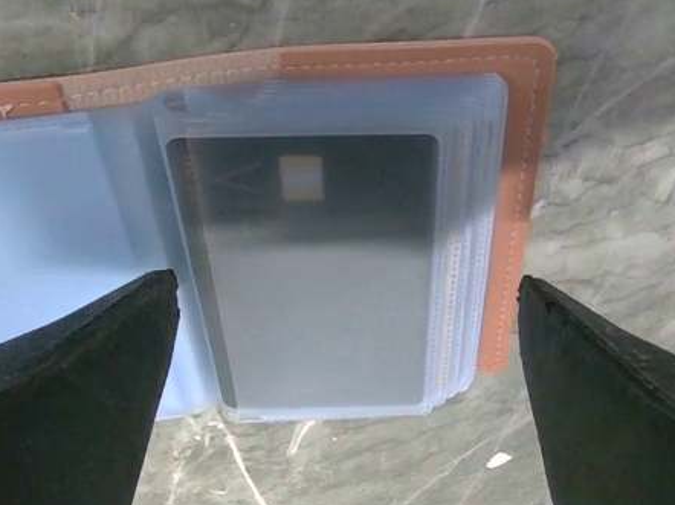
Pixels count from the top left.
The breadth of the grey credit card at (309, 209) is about 5.3 centimetres.
